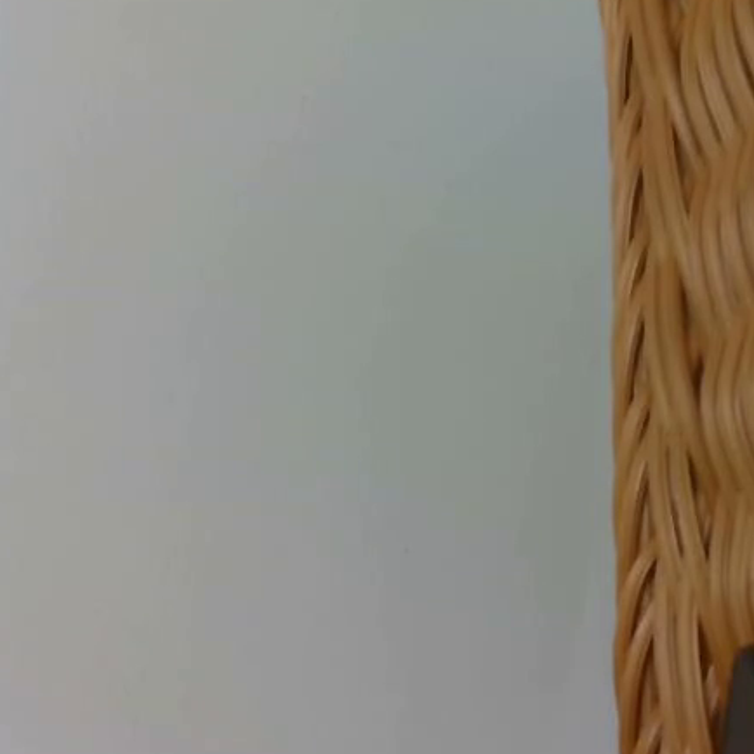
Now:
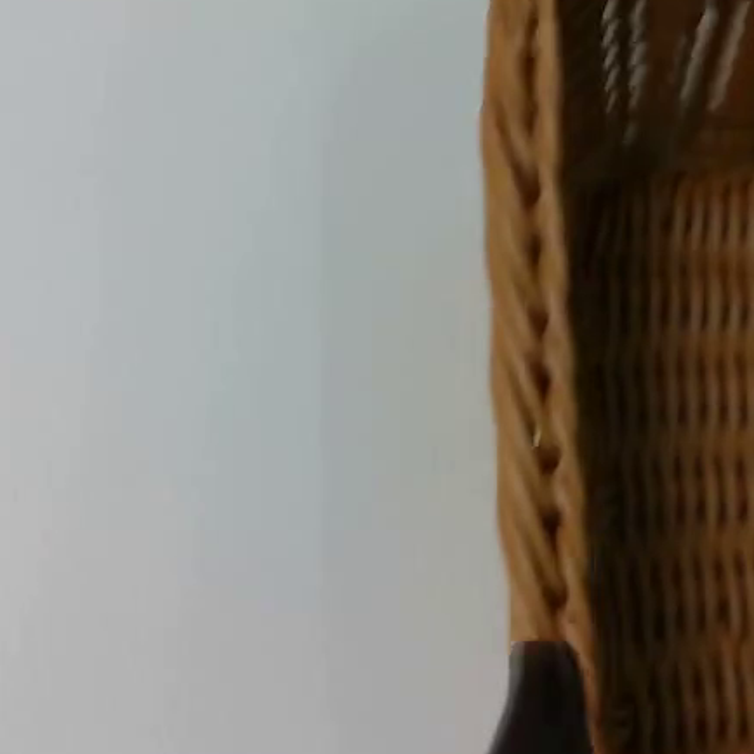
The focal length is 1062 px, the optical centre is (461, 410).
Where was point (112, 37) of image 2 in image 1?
out of view
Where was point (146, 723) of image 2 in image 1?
out of view
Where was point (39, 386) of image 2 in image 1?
out of view
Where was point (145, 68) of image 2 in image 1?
out of view
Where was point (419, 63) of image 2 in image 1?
out of view
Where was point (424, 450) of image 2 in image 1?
out of view
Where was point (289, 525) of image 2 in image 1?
out of view
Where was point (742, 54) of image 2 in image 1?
out of view
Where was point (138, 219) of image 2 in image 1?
out of view
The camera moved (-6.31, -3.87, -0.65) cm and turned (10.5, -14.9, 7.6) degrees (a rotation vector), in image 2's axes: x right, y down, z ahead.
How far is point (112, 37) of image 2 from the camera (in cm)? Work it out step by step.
Same point in image 1: out of view, so can't triangulate
Estimated depth ≈ 28.8 cm
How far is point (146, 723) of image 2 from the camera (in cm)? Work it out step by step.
Same point in image 1: out of view, so can't triangulate
Estimated depth ≈ 24.3 cm
